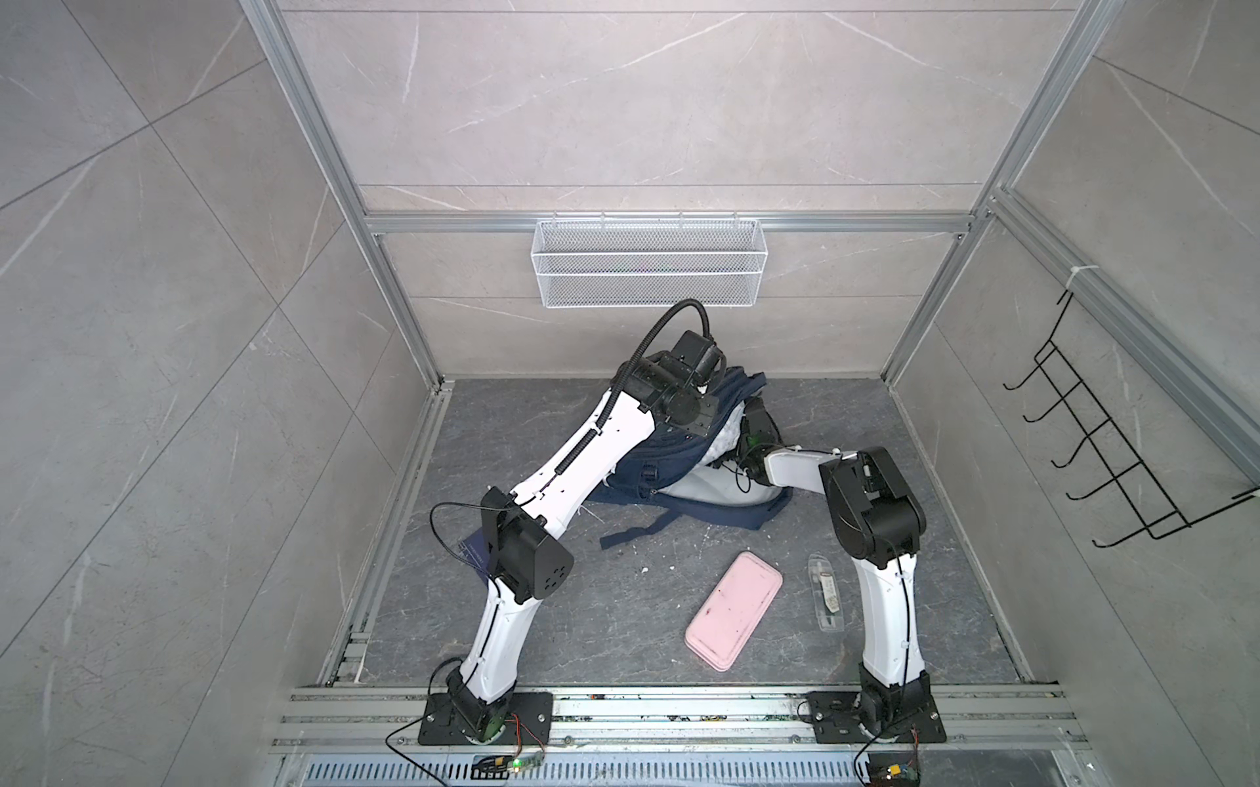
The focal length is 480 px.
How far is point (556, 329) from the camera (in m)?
1.162
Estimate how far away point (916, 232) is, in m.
0.972
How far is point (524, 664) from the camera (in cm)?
80.7
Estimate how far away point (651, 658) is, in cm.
81.0
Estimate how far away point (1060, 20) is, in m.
0.715
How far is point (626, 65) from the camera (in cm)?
74.6
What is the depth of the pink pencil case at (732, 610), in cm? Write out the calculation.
Real span: about 9.6 cm
Endpoints: (708, 595), (757, 625)
Span in the image = sqrt((757 - 708)^2 + (625 - 595)^2) = 57 px
Depth = focal length * real span / span in the image = 480 * 9.6 / 57 = 80.8 cm
